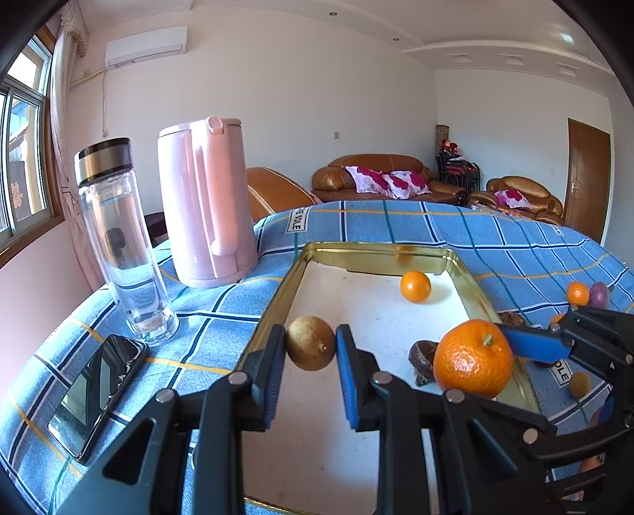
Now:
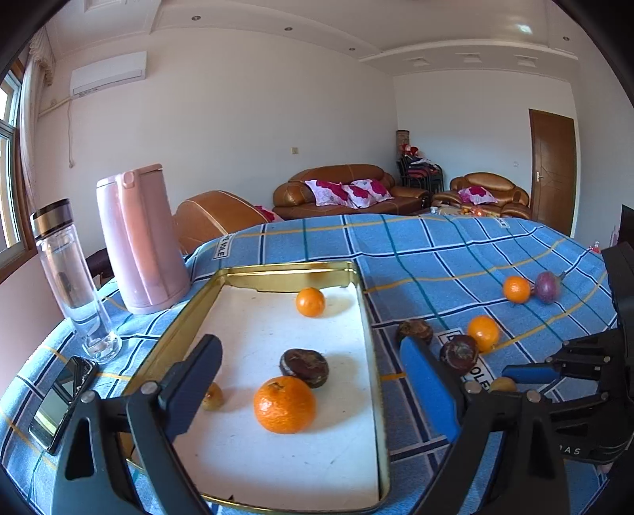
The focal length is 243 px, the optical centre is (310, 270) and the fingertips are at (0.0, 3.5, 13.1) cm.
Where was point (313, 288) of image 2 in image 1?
[419, 272]
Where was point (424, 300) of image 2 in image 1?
[508, 295]
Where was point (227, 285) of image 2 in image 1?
[313, 262]
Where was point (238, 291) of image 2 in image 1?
[326, 269]
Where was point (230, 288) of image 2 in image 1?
[316, 265]
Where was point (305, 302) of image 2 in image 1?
[413, 286]
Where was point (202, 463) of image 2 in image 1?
[331, 477]
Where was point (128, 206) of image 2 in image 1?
[212, 155]
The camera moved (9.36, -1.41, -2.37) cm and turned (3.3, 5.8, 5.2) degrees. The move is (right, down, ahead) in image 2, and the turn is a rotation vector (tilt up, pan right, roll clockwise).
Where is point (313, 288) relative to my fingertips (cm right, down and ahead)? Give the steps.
Same point in image 1: (419, 272)
Lens distortion: too large to triangulate
Estimated depth ≈ 28.3 cm
Right of the camera = (x - centre x) · depth / focal length = (313 - 310) · 28.3 / 243 = 0.3 cm
Down from the camera = (y - centre y) · depth / focal length = (288 - 270) · 28.3 / 243 = 2.1 cm
Offset = (right, down, depth) - fingertips = (0.3, 2.1, 28.3) - (0.0, 3.5, 13.1) = (0.3, -1.4, 15.2) cm
Between the fingers? no
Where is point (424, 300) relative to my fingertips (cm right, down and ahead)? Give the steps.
Same point in image 1: (508, 295)
Lens distortion: too large to triangulate
Estimated depth ≈ 29.6 cm
Right of the camera ≈ 15.3 cm
Down from the camera ≈ 4.0 cm
Offset = (right, down, depth) - fingertips = (15.3, 4.0, 29.6) - (0.0, 3.5, 13.1) = (15.3, 0.5, 16.5) cm
Between the fingers? no
